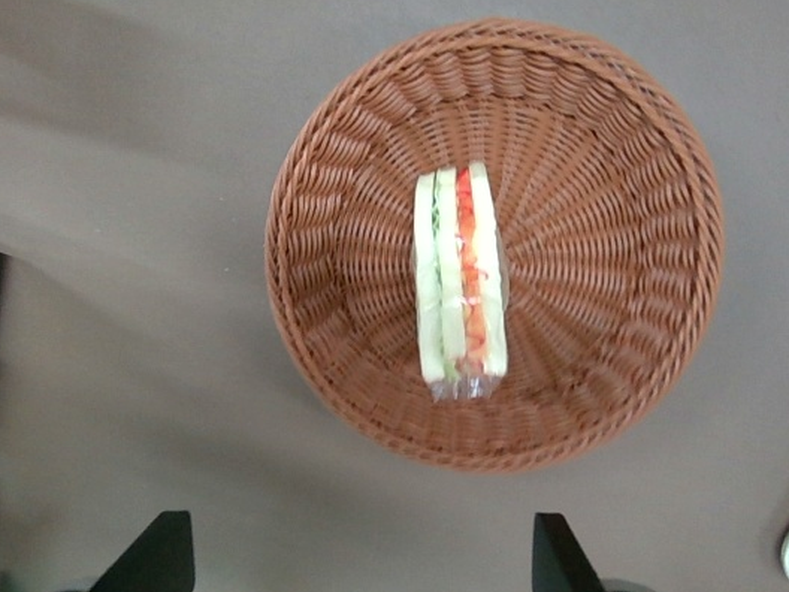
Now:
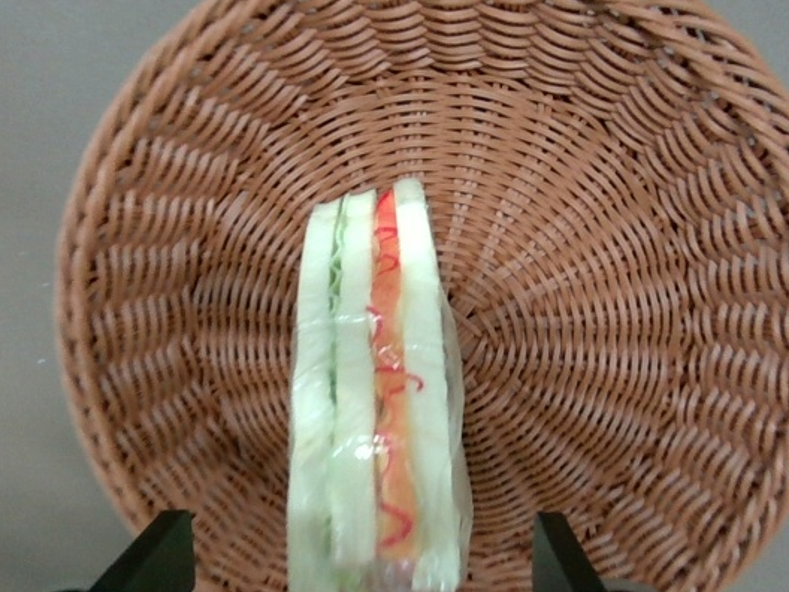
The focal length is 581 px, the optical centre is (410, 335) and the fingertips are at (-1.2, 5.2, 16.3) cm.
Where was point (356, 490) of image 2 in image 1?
[455, 324]
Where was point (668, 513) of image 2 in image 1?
[620, 372]
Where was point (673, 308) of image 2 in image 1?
[630, 247]
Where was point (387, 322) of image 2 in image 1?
[468, 243]
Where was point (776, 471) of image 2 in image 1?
[679, 340]
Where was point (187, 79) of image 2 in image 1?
[357, 102]
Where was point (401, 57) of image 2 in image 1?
[475, 88]
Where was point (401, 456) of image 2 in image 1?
[477, 309]
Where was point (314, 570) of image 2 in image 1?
[436, 362]
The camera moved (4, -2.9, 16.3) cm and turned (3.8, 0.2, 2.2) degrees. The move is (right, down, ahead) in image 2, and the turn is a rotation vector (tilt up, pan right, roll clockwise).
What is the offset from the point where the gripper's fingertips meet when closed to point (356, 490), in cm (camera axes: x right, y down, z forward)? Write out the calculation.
Same point in image 1: (455, 324)
Lens distortion: small
Corrected for the turn = (455, 324) rotated by (-3.8, -0.2, -2.2) degrees = (453, 361)
Parallax in y = 361 - 490 = -129 px
Pixels from centre = 361 - 335 = 26 px
Depth = (focal length · move down - pixels from centre · move ahead) / parallax = (581 · (-2.9) - 26 · 16.3) / (-129) = (-1684.9 - 423.8) / (-129) = -2108.7 / (-129) = 16.3 cm
Right of the camera = (x - centre x) · depth / focal length = (356 - 410) · 16.3 / 581 = -1.5 cm
Down from the camera = (y - centre y) · depth / focal length = (490 - 335) · 16.3 / 581 = 4.3 cm
From the fingertips = (right, down, depth) - fingertips = (-1.5, 4.3, 16.3) - (-1.2, 5.2, 16.3) = (-0.3, -0.9, 0.0) cm
Between the fingers? yes
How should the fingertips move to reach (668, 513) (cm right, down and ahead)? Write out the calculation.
Same point in image 1: (620, 372)
Lens distortion: small
Corrected for the turn = (620, 372) rotated by (-3.8, -0.2, -2.2) degrees = (621, 403)
Parallax in y = 403 - 513 = -110 px
Pixels from centre = 403 - 335 = 68 px
Depth = (focal length · move down - pixels from centre · move ahead) / parallax = (581 · (-2.9) - 68 · 16.3) / (-110) = (-1684.9 - 1108.4) / (-110) = -2793.3 / (-110) = 25.4 cm
Right of the camera ≈ 11.4 cm
Down from the camera ≈ 7.9 cm
From the fingertips = (right, down, depth) - fingertips = (11.4, 7.9, 25.4) - (-1.2, 5.2, 16.3) = (12.6, 2.7, 9.1) cm
Between the fingers? no
